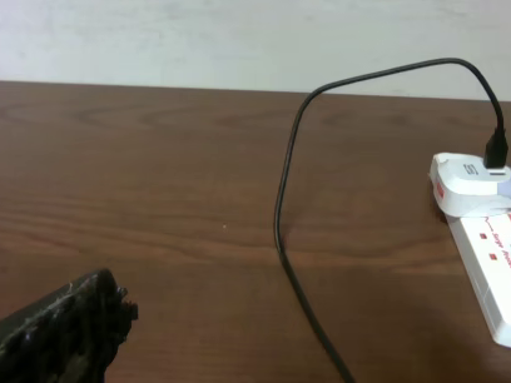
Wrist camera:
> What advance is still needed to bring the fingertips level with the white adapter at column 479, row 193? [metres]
approx. 0.213 m
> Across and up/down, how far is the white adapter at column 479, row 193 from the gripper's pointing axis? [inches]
right: 5.1 in; down: 3.6 in
